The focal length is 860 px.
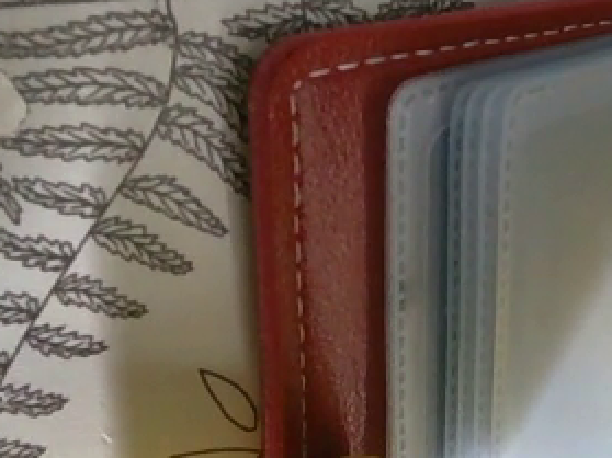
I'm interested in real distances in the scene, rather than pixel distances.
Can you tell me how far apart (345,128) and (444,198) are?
15mm

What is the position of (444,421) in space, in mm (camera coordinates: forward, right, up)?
(99, 16, -22)

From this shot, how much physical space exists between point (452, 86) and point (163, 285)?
35 millimetres

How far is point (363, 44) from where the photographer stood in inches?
3.15

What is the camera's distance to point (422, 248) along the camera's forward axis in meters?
0.09

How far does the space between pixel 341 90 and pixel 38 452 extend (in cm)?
4.3

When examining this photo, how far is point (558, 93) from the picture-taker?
0.290 feet

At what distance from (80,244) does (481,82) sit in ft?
0.14

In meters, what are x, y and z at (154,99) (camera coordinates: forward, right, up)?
(0.072, -0.013, 0.011)

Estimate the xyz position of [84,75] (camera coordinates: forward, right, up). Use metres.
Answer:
(0.068, -0.018, 0.012)

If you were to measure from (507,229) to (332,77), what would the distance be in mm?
26

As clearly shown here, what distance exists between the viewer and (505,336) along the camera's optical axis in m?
0.09

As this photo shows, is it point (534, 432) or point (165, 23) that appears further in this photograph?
point (534, 432)

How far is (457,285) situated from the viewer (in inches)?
3.64

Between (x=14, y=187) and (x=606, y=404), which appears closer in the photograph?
(x=14, y=187)

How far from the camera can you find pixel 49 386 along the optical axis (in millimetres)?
75

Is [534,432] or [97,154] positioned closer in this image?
[97,154]

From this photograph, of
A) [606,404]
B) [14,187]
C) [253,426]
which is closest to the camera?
[14,187]

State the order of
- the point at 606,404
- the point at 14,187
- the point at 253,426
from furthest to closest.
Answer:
the point at 606,404 → the point at 253,426 → the point at 14,187

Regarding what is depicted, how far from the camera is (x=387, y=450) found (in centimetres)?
9.6

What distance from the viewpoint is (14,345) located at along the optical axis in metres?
0.07

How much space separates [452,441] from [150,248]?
0.145 feet

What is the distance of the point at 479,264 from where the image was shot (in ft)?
0.30
